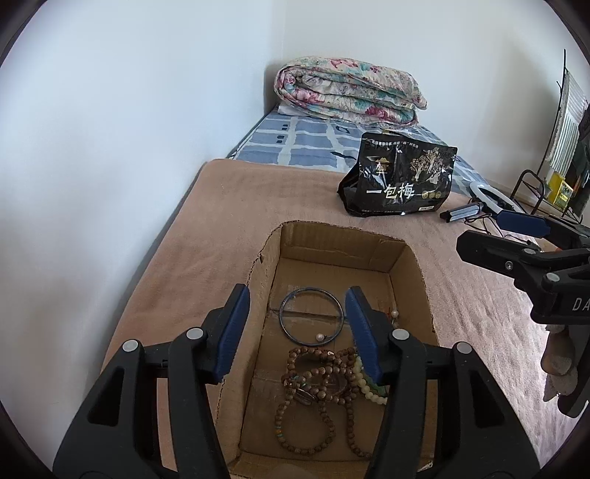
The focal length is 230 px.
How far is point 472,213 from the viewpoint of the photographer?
1.409ft

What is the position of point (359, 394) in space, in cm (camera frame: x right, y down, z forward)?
(6.2, 15.6, 17.3)

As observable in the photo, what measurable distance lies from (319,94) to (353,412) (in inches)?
42.32

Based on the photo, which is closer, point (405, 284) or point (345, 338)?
point (345, 338)

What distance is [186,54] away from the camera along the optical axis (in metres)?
0.27

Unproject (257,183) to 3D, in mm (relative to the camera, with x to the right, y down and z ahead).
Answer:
(-76, -96, 439)

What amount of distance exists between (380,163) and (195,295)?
0.33 meters

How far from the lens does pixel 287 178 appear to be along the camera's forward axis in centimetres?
46.0

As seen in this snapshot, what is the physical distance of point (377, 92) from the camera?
2.830ft

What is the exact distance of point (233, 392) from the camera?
0.458 ft

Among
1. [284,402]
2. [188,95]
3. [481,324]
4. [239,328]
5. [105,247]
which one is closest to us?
[239,328]

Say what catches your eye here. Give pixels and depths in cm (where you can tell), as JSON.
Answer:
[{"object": "thin dark metal bangle", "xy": [312, 316]}, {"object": "open brown cardboard box", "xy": [406, 258], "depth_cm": 25.5}]

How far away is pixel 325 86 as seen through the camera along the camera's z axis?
86.5 cm

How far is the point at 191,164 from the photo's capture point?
0.41 m

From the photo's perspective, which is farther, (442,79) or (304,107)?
(442,79)

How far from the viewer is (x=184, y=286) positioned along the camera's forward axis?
0.25m

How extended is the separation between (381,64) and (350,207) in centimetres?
132.7

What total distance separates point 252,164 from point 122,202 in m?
0.31
